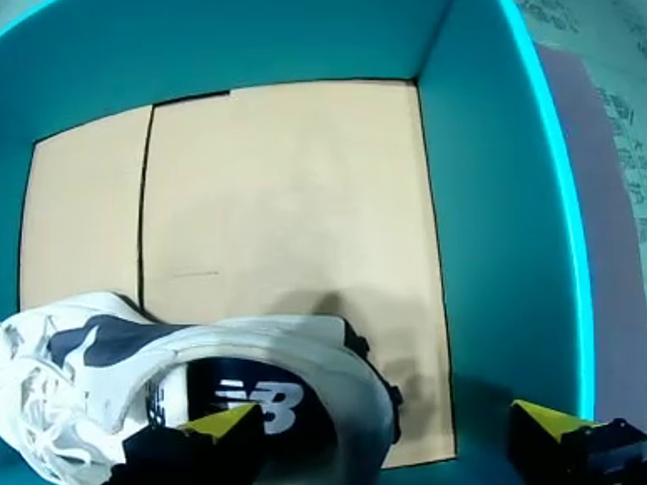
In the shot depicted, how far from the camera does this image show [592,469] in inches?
1.91

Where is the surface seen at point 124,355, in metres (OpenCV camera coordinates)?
(-0.087, 0.044, 0.128)

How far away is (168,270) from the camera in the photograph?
0.754ft

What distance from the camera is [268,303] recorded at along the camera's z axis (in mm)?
226

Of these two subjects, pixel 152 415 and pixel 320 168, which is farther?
pixel 320 168

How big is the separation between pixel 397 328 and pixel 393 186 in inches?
3.81

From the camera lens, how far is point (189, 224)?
9.27 inches

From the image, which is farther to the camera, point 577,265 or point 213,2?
point 213,2

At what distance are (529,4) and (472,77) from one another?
1864 mm

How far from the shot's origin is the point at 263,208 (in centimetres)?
23.7

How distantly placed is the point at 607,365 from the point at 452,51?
0.28 meters

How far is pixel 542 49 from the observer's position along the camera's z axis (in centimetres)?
28.2

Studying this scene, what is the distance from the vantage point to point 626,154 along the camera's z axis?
3.636 feet

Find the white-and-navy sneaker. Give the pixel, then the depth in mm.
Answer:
[164,382], 131 mm

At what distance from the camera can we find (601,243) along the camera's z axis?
0.24m

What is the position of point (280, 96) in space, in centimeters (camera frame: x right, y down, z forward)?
(-3.6, -11.0, 25.2)

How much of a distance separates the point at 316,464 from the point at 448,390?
12.1cm

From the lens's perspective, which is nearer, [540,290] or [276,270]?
[540,290]
